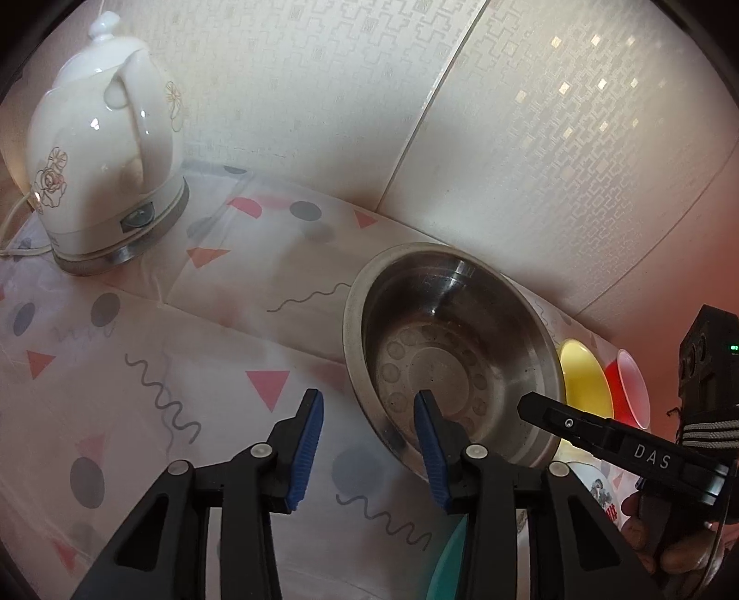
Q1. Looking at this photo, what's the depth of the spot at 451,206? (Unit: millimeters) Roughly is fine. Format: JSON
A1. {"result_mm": 279}

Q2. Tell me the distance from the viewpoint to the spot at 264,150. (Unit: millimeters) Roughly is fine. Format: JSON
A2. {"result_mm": 235}

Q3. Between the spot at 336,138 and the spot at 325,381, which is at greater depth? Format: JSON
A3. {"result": "spot at 336,138"}

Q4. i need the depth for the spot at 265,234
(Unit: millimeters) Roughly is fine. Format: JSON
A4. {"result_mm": 219}

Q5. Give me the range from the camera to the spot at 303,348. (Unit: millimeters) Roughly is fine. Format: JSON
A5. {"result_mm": 182}

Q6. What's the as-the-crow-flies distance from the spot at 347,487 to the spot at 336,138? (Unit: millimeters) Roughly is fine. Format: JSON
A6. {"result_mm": 282}

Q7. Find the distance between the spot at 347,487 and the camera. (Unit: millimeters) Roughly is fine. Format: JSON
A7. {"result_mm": 146}

